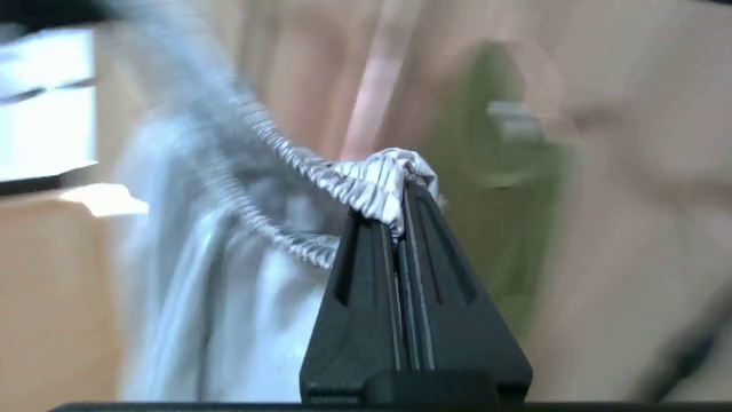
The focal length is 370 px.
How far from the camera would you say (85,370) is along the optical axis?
3.161ft

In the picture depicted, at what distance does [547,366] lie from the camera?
0.678m

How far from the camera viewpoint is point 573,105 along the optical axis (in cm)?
53.6

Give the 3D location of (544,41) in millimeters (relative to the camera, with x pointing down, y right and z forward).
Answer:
(-234, 257, 524)

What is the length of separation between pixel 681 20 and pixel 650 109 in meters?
0.108

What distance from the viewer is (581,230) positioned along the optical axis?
0.587 m

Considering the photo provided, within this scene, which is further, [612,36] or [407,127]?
[407,127]

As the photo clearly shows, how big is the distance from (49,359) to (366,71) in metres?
1.091

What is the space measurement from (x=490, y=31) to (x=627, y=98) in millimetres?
214

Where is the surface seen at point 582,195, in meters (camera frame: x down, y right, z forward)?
(-0.018, 0.336, 0.570)

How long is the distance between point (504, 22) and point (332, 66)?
0.977 feet

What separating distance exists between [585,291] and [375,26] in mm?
582

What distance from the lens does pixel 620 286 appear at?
581mm

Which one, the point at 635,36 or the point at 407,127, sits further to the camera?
the point at 407,127

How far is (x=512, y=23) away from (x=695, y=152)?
0.299m

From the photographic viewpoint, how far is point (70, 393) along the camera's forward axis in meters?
0.909

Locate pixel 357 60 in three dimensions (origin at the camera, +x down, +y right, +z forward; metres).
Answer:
(-0.272, -0.013, 0.688)

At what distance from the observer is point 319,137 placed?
0.746 m

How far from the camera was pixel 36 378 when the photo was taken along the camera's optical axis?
0.920 meters

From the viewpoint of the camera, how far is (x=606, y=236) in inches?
22.48
